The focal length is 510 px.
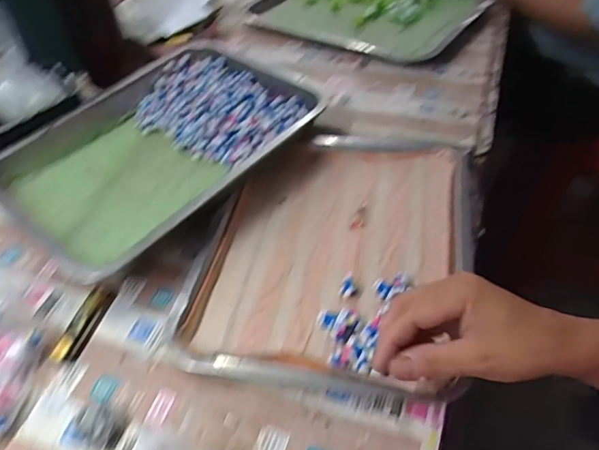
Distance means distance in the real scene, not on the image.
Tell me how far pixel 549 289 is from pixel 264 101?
0.96m

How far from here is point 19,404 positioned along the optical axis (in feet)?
1.39

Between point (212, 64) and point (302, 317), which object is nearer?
point (302, 317)

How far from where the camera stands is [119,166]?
612 millimetres

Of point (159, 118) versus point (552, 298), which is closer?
point (159, 118)

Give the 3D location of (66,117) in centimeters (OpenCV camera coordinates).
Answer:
(-28.9, -13.3, 63.2)

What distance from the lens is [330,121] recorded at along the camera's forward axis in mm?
628

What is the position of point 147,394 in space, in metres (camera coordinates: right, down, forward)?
(-0.126, 0.140, 0.429)

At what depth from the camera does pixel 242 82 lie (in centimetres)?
65.3

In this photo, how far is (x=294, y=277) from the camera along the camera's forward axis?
1.663 ft

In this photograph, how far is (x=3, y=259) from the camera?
1.773ft

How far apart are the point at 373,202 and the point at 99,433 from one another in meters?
0.33

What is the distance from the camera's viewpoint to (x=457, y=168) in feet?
1.84

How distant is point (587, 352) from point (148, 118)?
0.55m

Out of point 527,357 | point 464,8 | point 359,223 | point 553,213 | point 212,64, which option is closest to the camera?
point 527,357

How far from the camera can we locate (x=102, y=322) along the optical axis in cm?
48.4

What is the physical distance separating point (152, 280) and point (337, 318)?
19.4 cm

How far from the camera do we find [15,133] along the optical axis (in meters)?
0.60

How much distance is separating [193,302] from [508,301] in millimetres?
269

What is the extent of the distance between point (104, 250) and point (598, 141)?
880mm

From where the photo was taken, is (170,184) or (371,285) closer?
(371,285)

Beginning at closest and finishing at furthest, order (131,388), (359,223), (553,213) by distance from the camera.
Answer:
(131,388) < (359,223) < (553,213)

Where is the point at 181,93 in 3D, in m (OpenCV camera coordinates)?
(-0.152, -0.169, 0.656)
